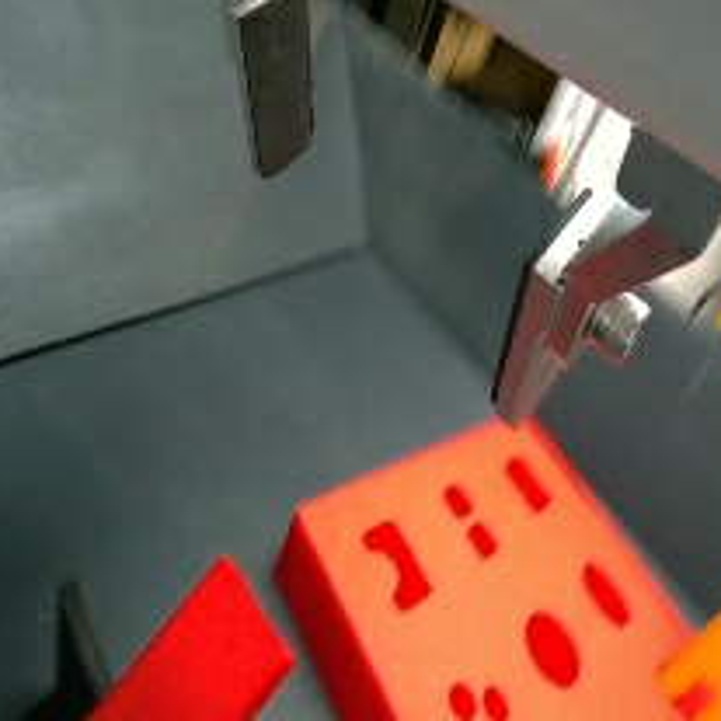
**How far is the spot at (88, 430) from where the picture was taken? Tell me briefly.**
Around 34.8 cm.

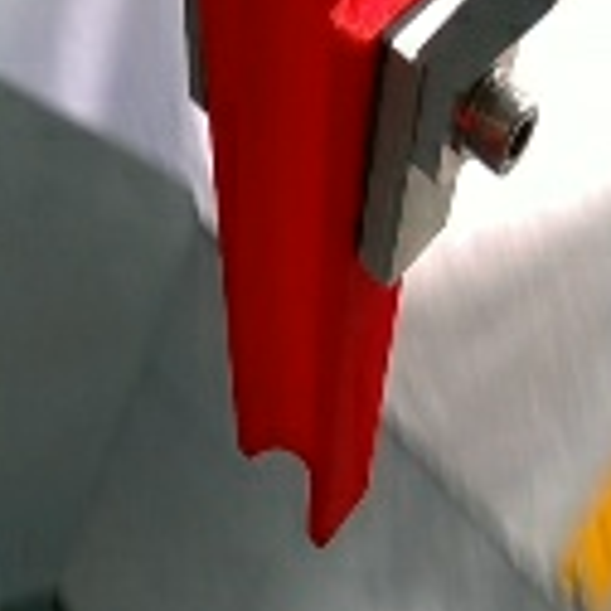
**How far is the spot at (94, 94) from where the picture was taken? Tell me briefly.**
Around 70.4 cm.

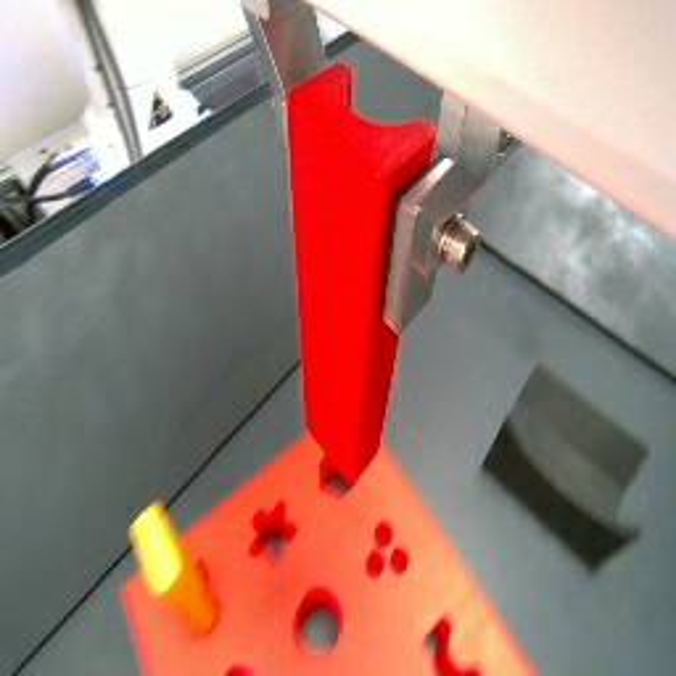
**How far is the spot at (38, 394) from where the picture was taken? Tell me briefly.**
Around 34.4 cm.

